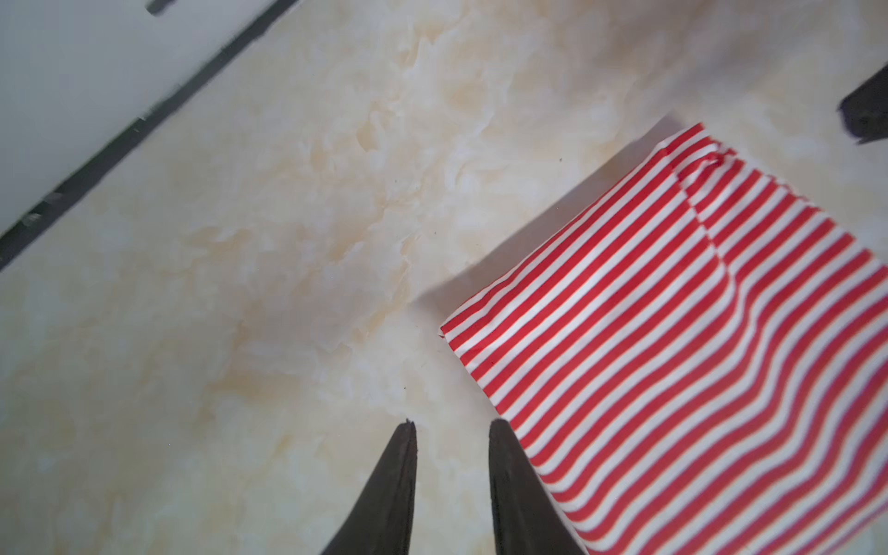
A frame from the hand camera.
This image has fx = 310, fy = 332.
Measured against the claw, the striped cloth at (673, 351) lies right.
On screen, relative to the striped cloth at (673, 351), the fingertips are lower.
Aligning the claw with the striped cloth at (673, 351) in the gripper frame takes 5.2 inches to the right and 1.3 inches down.
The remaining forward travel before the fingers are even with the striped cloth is 3.0 inches.
